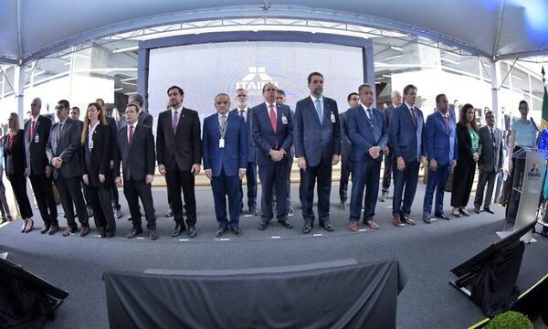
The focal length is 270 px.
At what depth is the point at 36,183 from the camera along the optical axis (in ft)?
9.28

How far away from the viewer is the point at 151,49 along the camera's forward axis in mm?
5609

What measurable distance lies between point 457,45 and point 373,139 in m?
2.64

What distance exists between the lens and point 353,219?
2582 millimetres

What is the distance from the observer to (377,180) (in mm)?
2695

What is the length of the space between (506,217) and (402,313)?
1.98m

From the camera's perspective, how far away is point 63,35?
144 inches

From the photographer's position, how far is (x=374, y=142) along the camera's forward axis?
263 cm

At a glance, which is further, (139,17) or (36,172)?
(139,17)

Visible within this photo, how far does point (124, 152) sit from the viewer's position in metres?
2.54

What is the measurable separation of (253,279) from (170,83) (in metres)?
5.30

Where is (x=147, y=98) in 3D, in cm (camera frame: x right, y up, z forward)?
(-263, 138, 560)

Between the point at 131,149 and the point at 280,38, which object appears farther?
the point at 280,38

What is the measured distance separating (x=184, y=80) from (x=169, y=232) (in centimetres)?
385

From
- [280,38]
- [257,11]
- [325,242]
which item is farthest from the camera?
[280,38]

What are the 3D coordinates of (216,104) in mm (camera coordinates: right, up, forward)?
(-535, 561, 2521)

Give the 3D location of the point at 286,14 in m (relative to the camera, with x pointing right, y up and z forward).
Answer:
(0.17, 2.10, 3.75)

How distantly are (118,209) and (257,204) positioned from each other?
1.72 metres

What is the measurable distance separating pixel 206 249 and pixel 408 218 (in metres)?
2.02

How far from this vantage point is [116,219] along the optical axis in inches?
124

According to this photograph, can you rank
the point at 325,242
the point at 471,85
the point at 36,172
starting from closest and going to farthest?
the point at 325,242 → the point at 36,172 → the point at 471,85

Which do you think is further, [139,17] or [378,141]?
[139,17]

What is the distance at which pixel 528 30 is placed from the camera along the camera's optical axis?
11.5 ft
